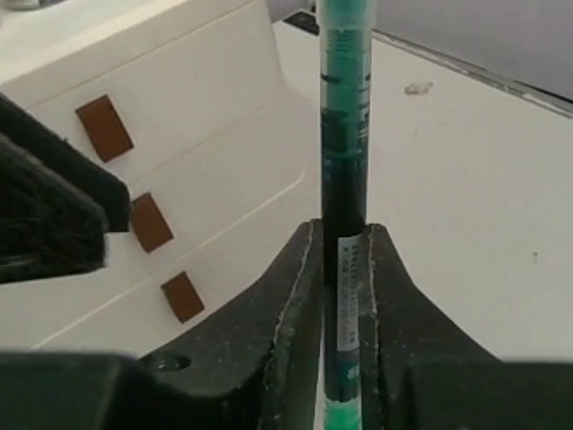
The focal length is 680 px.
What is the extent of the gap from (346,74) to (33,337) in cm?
38.8

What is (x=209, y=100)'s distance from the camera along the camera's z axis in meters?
0.451

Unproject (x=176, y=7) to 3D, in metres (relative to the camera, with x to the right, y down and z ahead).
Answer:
(-0.064, -0.123, 0.401)

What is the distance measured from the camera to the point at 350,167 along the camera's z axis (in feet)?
0.435

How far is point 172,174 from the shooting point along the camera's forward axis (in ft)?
1.504

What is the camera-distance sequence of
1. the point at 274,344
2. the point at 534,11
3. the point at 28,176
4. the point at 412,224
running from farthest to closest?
the point at 534,11 > the point at 412,224 > the point at 28,176 > the point at 274,344

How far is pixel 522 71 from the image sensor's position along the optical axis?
2.342 feet

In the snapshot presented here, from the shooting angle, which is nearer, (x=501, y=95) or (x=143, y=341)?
(x=143, y=341)

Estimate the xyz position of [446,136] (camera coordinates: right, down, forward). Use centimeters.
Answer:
(15.9, -7.8, 65.2)

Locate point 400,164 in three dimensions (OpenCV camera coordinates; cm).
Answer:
(10.9, -4.9, 63.8)

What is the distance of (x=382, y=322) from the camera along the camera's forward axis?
0.091 metres

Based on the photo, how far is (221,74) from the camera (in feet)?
1.473

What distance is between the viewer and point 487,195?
58.2 cm

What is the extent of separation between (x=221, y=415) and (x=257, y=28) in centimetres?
41.3

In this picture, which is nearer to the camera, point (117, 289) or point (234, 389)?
point (234, 389)

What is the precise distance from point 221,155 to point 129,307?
12.2cm

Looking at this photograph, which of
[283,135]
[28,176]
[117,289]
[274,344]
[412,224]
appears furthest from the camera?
[412,224]

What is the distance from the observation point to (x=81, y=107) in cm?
39.9

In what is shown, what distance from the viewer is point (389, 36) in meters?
0.830

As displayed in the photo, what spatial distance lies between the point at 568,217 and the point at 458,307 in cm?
13.2

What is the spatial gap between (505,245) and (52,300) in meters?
0.337

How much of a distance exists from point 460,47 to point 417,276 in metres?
0.356

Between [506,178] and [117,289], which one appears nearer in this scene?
[117,289]
